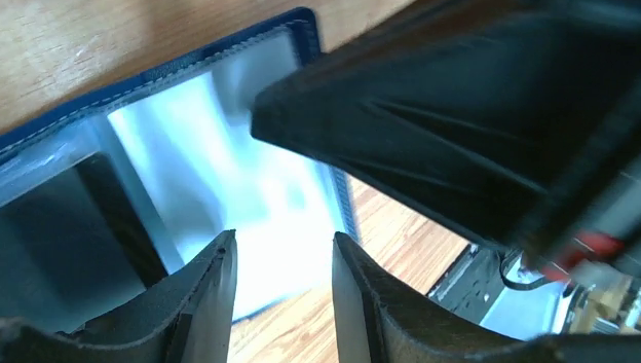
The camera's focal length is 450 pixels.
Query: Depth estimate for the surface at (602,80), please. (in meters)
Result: Around 0.094 m.
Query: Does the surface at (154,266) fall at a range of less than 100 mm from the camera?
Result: nope
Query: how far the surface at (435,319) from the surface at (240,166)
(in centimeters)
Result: Approximately 10.1 cm.
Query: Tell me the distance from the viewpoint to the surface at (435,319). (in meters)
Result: It's 0.081 m away.
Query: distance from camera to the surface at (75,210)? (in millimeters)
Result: 120 mm.
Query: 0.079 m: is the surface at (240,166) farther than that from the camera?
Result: yep
